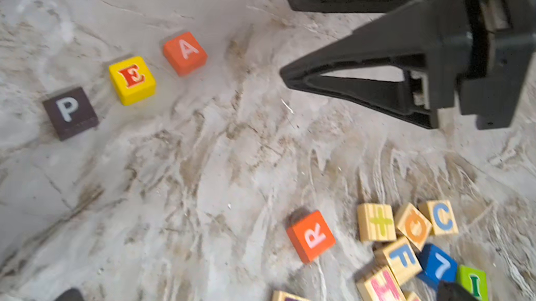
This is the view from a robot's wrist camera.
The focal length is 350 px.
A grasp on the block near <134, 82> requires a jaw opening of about 1.2 inches.
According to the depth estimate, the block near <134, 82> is 11.4 inches from the camera.
